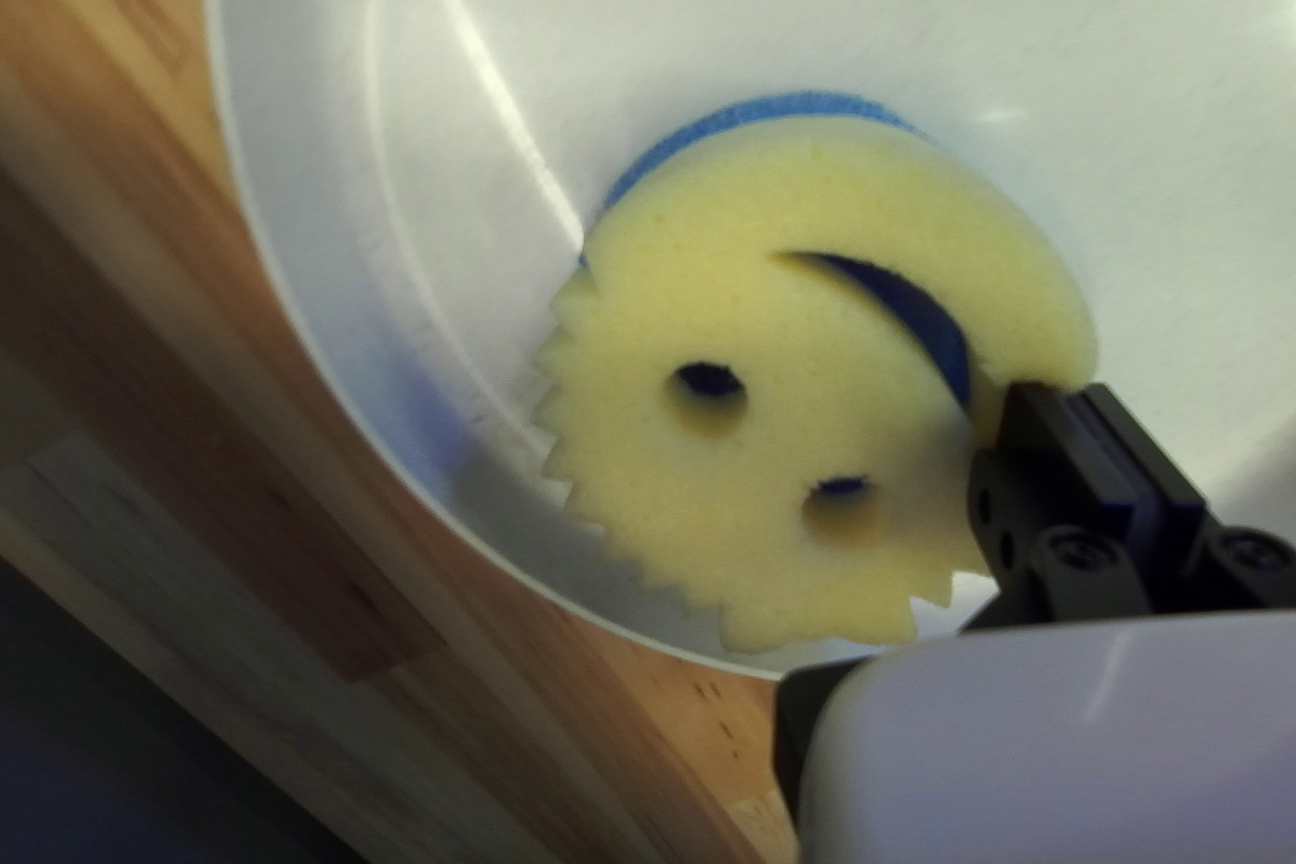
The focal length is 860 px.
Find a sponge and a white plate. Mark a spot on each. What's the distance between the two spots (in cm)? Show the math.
Sponge: at (773, 398), depth ≈ 15.8 cm
White plate: at (1147, 181), depth ≈ 17.2 cm
Offset in the image plane ≈ 8.8 cm
Depth offset = 17.2 − 15.8 = 1.4 cm
Distance = √(offset in the image plane² + depth offset²) = √(8.8² + 1.4²) = 8.9 cm
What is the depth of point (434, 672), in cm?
24.6
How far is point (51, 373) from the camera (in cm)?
19.5
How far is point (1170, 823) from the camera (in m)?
0.063
